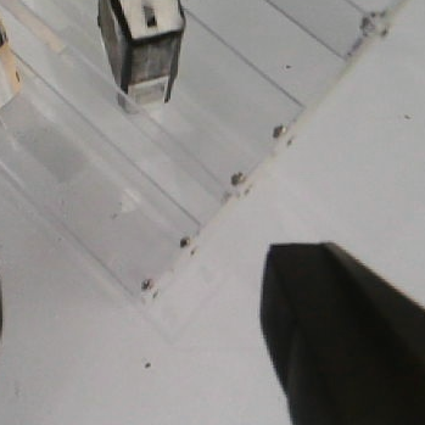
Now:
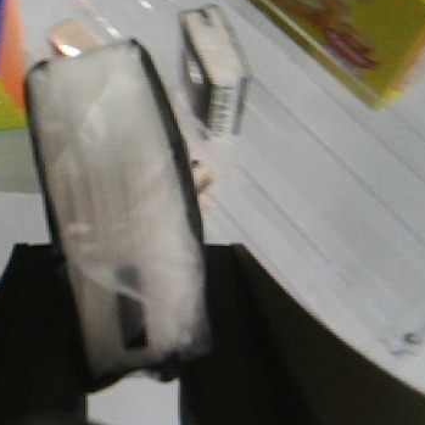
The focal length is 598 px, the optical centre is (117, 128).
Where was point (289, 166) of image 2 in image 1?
hidden
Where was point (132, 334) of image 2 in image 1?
moved
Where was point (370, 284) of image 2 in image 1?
[223, 133]
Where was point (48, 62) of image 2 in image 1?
moved
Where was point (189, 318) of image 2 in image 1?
moved
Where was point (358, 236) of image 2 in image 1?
[207, 83]
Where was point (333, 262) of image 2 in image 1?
[181, 115]
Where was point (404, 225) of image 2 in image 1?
[257, 63]
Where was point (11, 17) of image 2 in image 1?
out of view
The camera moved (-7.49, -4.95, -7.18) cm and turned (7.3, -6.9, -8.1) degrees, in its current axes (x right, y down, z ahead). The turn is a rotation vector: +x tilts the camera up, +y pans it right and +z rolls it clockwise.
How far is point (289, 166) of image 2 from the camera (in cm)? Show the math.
Same point in image 1: hidden, so can't triangulate
Depth ≈ 47.5 cm
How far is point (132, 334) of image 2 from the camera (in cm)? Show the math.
Same point in image 1: it moved, so can't triangulate
Depth ≈ 8.4 cm
